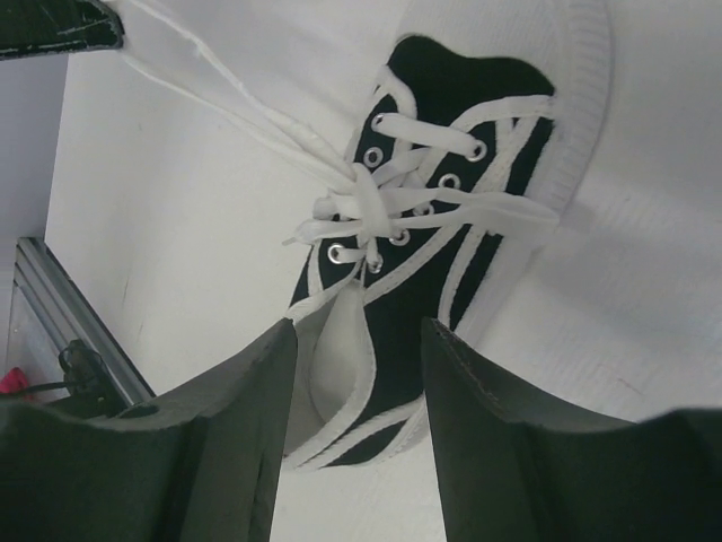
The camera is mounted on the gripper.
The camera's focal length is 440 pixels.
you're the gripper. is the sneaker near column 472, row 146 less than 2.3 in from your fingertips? Nope
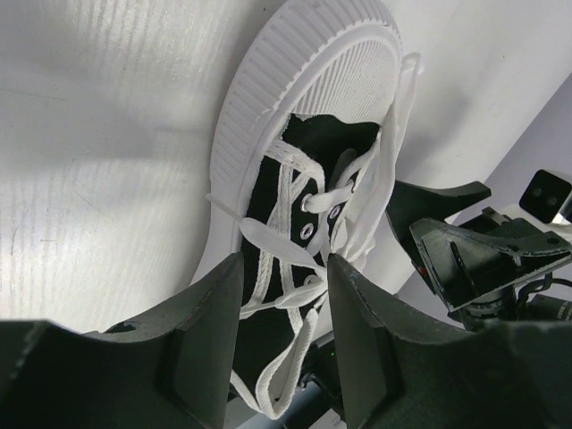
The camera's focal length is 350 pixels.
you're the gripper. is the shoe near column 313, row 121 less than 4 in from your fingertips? Yep
